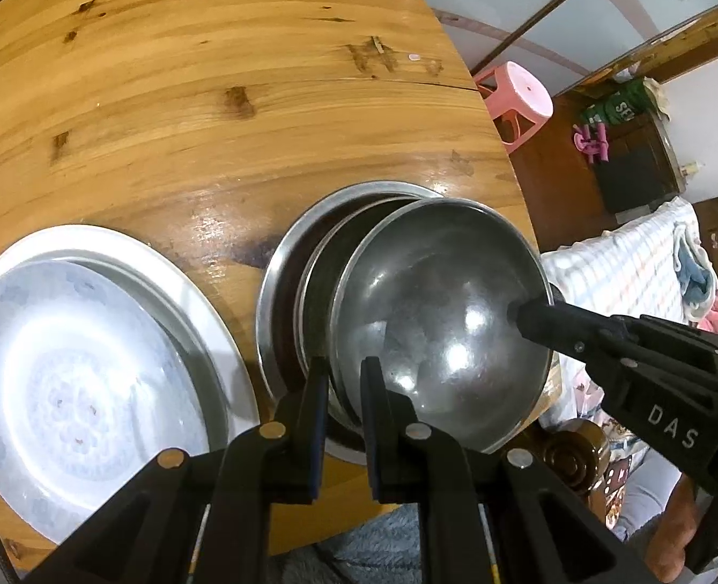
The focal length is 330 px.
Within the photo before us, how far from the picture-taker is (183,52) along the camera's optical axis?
170 millimetres

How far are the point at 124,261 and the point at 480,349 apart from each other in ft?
0.599

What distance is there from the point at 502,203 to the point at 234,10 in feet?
0.940

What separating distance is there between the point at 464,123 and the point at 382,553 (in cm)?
35.9

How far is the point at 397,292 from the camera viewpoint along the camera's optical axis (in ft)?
0.439

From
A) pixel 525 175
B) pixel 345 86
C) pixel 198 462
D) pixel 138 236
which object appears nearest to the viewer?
pixel 198 462

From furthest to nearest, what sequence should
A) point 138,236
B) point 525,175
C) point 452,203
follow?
point 525,175
point 138,236
point 452,203

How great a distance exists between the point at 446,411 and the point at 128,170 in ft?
0.727

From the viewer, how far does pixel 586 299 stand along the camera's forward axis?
560 mm

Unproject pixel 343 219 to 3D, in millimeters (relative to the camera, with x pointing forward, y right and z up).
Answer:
(141, -6, 31)

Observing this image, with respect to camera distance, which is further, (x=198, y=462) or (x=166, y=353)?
(x=166, y=353)

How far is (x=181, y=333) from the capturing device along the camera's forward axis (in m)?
0.150

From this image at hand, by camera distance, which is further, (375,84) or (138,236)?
(375,84)

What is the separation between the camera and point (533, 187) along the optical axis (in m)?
1.229

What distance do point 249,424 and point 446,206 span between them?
5.63 inches

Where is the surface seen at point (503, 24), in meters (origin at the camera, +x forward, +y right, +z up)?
(0.755, 0.508, 0.890)

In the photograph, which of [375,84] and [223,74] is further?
[375,84]

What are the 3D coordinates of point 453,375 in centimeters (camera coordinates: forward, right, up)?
(14.3, 4.3, -3.8)

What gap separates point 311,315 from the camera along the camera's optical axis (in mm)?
122

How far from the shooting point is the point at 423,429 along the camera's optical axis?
77 millimetres

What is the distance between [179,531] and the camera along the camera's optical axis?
0.160ft

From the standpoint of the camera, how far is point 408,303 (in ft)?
0.449

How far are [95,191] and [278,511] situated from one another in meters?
0.232
